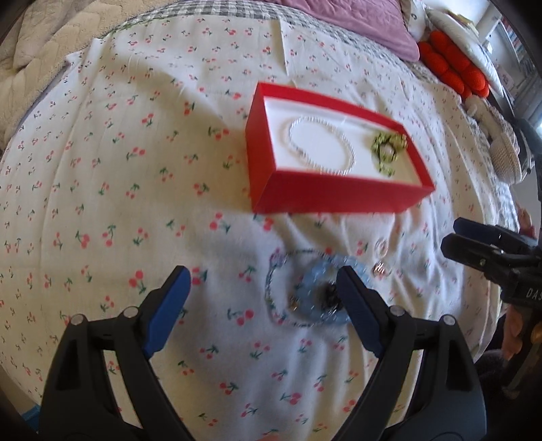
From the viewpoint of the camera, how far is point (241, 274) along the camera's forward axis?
5.70 inches

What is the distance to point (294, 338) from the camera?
13.7 centimetres

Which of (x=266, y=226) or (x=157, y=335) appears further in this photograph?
(x=266, y=226)

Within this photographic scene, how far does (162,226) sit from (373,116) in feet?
0.742

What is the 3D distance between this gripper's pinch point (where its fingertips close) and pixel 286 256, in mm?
34

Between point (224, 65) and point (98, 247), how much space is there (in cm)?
24.7

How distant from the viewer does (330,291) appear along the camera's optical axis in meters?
0.158

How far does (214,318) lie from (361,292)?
0.098m

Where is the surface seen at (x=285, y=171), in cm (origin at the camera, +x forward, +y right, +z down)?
(11.2, 1.2, -2.3)

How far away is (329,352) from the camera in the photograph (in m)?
0.138

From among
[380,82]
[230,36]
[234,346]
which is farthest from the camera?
[380,82]

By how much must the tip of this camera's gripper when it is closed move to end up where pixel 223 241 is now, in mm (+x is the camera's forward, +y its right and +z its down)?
(19, -28, -15)

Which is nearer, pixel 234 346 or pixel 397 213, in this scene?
pixel 234 346

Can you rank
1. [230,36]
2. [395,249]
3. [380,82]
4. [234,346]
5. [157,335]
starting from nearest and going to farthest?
1. [157,335]
2. [234,346]
3. [395,249]
4. [230,36]
5. [380,82]

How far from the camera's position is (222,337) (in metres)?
0.126

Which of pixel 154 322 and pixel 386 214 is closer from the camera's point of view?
pixel 154 322

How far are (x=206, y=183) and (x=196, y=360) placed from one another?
0.135 m

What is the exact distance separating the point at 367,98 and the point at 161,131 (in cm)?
29.6

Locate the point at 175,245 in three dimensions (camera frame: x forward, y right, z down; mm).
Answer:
(140, -62, 23)

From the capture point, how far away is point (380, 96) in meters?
0.267

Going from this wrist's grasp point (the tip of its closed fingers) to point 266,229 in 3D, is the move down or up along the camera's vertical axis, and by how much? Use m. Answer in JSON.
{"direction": "up", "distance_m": 0.023}

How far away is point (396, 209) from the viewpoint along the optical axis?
190 mm

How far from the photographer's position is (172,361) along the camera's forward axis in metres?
0.111

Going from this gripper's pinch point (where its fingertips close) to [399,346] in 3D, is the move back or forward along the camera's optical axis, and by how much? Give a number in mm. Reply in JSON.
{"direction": "back", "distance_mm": 83}

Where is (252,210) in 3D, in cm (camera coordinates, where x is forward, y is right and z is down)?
(16.0, -0.7, -0.3)

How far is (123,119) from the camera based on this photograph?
16.4 cm

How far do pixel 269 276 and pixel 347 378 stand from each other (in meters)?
0.122
